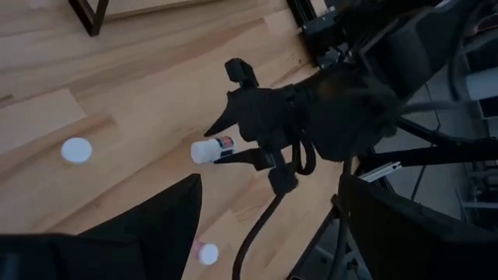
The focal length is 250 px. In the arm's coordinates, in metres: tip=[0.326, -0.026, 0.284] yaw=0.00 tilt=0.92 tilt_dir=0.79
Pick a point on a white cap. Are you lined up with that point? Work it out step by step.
White cap: pixel (76, 148)
Going straight down, the gripper lands at: (104, 200)
Gap right in the image ≈ -0.046 m
Gap up in the image ≈ 0.049 m
Image right, in the arm's axes = (cos(yaw), sin(yaw)) = (cos(0.00), sin(0.00)) = (1.000, 0.000)
Image up, in the arm's axes = (-sin(yaw), cos(yaw)) = (0.000, 1.000)
Move = gap right × image right + gap up × image up = -0.046 × (1.000, 0.000) + 0.049 × (0.000, 1.000) = (-0.046, 0.049) m
Target = tip + move = (0.326, -0.026) + (-0.046, 0.049) = (0.280, 0.023) m
Length of the move = √((-0.046)² + 0.049²) = 0.067 m
Lined up (within 0.02 m)? 0.067 ≥ 0.02, so no
